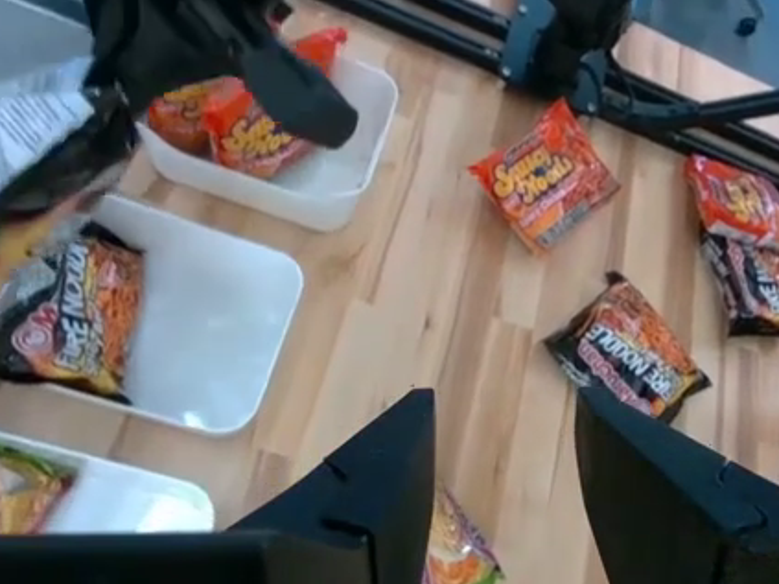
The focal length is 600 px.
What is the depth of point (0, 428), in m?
0.420
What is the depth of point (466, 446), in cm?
52.1
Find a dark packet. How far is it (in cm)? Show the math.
Pixel: (617, 350)
Endpoints: (582, 309), (675, 413)
Apparent size = √((675 − 582)² + (413 − 309)²) = 140 px
True size ≈ 13.2 cm
Depth = focal length × true size ÷ apparent size = 600 × 13.2 ÷ 140 = 56.6 cm
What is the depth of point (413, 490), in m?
0.079
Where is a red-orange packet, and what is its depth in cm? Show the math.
Pixel: (547, 179)
Endpoints: (520, 140), (579, 219)
Apparent size = √((579 − 520)² + (219 − 140)²) = 99 px
True size ≈ 10.0 cm
Depth = focal length × true size ÷ apparent size = 600 × 10.0 ÷ 99 = 60.6 cm
